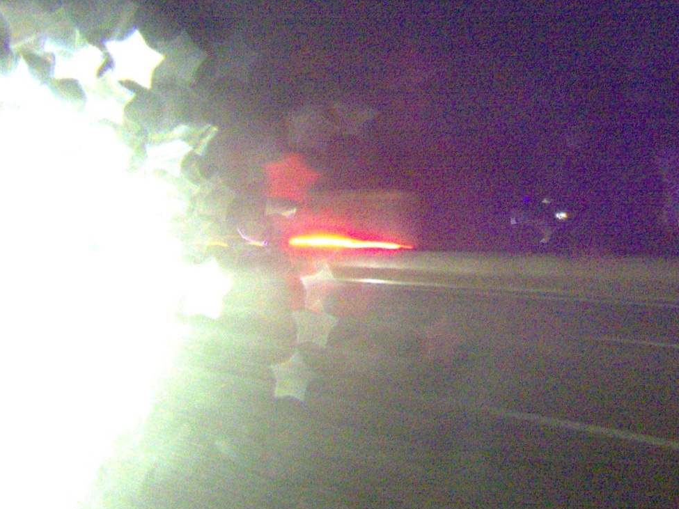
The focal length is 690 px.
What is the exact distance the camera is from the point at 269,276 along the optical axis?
64.4 ft

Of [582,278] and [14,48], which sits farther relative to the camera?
[582,278]

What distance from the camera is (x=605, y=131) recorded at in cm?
4071

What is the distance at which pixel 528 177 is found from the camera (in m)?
44.1

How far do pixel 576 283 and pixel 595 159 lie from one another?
2900 cm

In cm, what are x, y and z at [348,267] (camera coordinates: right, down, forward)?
(25, 31, 1785)

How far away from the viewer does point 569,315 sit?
10491 mm

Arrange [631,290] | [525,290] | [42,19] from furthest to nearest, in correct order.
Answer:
[525,290] → [631,290] → [42,19]

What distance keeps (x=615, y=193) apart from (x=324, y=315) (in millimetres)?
33971

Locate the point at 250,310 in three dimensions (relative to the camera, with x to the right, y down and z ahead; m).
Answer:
(-1.56, 0.93, 12.21)

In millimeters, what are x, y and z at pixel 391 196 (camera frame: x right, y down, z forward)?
(2850, -3140, 37936)

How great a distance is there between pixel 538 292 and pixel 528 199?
31.4m

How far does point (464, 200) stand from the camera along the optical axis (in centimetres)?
4702

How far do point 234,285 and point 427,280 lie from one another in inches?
187

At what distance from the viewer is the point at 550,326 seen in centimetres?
963

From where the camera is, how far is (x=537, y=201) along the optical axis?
44.1 meters

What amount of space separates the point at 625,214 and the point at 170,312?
34464 millimetres

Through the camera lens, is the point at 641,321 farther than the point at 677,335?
Yes

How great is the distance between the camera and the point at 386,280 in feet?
55.0

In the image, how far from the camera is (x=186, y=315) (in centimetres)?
1158

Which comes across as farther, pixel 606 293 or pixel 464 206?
pixel 464 206

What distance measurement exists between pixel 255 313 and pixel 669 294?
738cm

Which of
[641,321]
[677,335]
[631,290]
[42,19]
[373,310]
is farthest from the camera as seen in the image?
[631,290]
